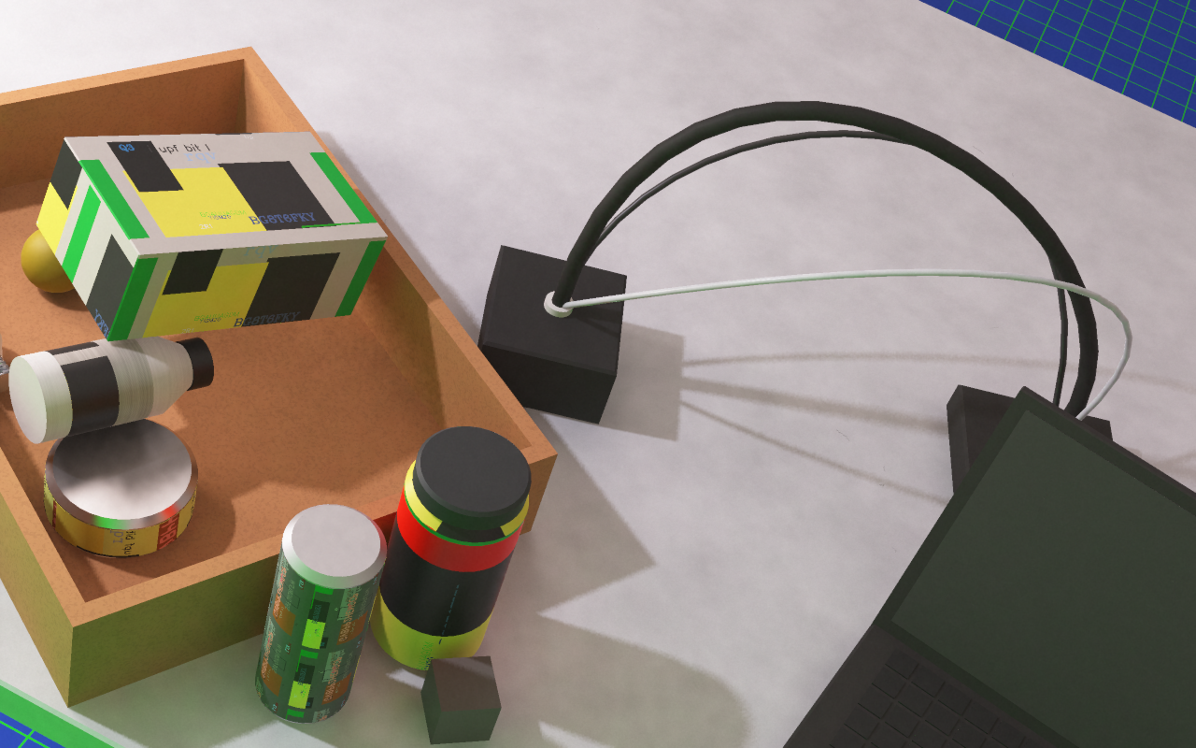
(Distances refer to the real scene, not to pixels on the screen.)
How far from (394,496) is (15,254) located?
1.106ft

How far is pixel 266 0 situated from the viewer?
1413 mm

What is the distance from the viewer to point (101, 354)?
1.007 meters

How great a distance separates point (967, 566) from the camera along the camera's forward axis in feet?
3.519

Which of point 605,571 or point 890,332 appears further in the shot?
point 890,332

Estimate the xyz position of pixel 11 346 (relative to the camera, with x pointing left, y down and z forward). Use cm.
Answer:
(36.3, -1.7, 110.6)

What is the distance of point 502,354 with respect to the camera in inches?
45.17

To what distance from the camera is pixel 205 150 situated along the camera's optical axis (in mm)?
1073

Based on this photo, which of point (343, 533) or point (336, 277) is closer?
point (343, 533)

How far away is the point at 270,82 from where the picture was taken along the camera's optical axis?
1.227 m

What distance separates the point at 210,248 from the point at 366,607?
0.763 ft

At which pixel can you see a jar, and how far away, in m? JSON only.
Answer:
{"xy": [450, 545], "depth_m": 0.935}

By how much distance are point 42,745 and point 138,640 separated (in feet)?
3.311

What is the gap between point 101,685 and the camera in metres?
0.955

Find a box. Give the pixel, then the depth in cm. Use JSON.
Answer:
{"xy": [206, 231], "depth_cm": 101.6}

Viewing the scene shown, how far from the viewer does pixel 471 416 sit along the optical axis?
1110 mm

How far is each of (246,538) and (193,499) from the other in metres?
0.040

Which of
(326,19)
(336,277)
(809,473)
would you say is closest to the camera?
(336,277)

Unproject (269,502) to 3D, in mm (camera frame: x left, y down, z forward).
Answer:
(197, 77, 1073)
